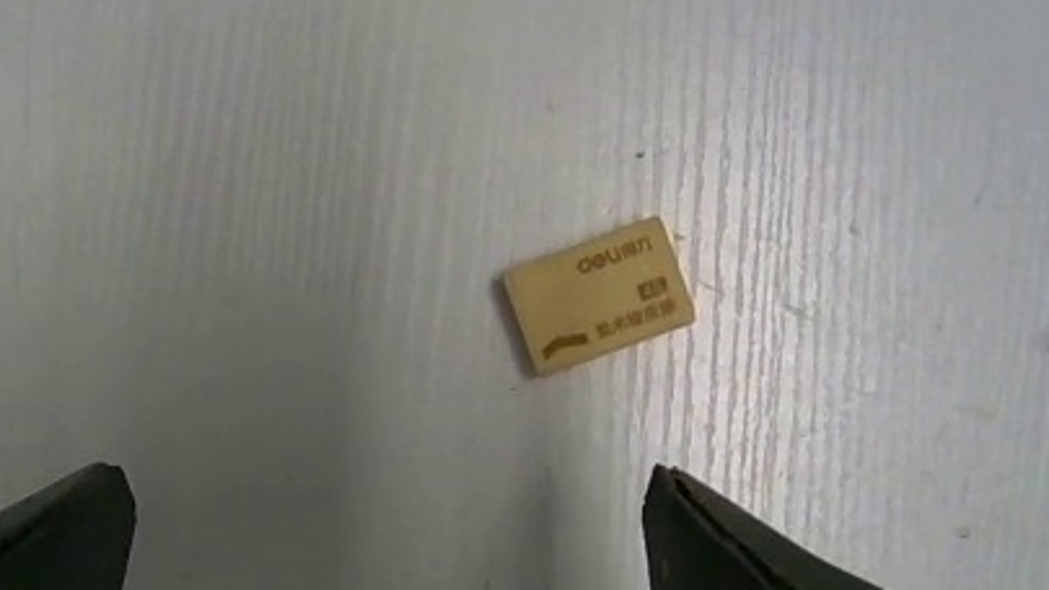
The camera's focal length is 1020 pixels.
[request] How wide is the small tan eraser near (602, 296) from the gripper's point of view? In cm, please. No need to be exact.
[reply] 2 cm
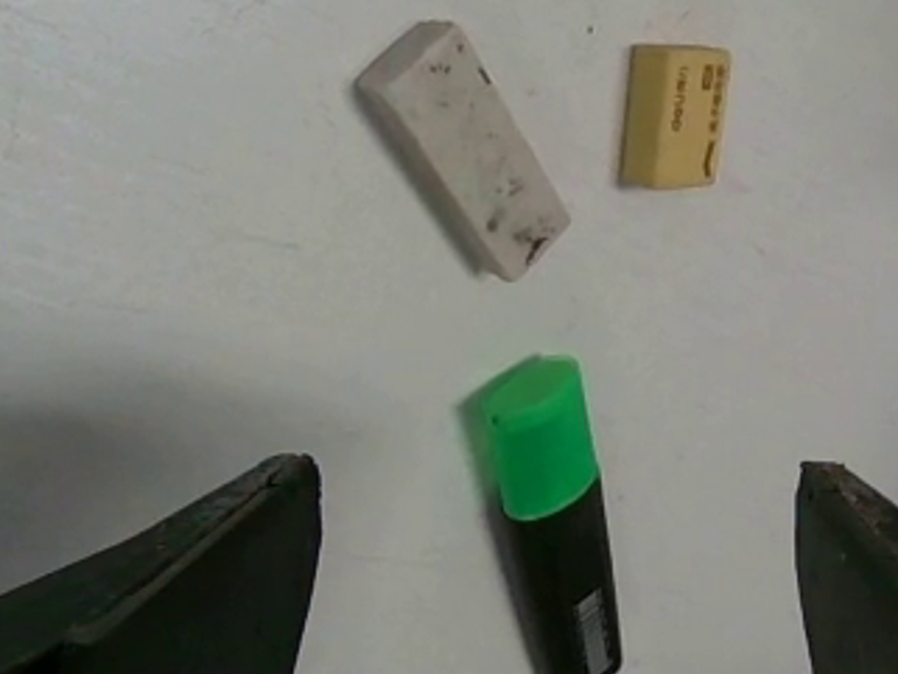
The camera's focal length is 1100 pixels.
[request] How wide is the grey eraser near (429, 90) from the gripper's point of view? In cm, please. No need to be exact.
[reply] 2 cm
